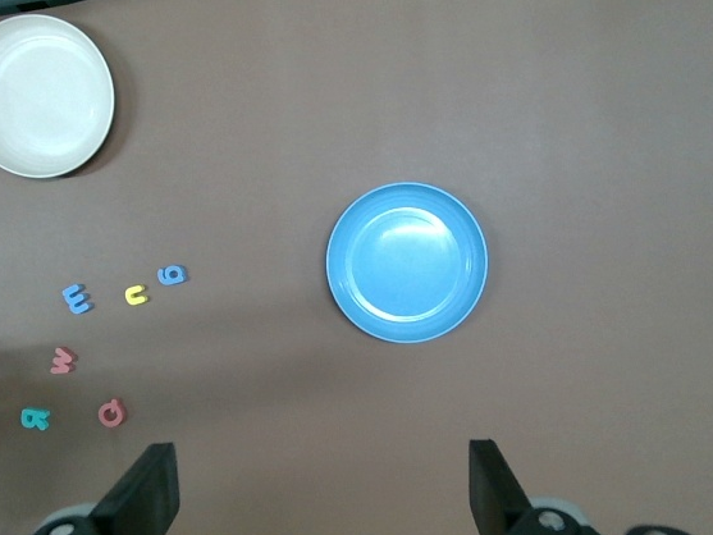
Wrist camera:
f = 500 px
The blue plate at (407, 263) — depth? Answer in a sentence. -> In camera coordinates, the blue plate at (407, 263) has a depth of 0.625 m.
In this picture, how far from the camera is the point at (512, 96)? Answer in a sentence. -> The estimated depth of the point at (512, 96) from the camera is 0.611 m.
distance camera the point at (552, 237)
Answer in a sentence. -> From where the picture was taken, the point at (552, 237) is about 0.620 m away.
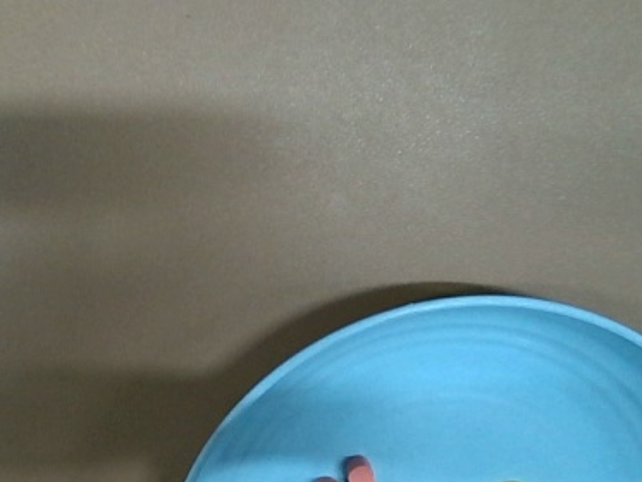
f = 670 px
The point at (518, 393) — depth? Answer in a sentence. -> In camera coordinates, the point at (518, 393) has a depth of 0.229 m.
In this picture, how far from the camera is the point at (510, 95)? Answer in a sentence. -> The estimated depth of the point at (510, 95) from the camera is 0.219 m.
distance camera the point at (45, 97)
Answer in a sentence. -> From where the picture was taken, the point at (45, 97) is about 0.199 m away.
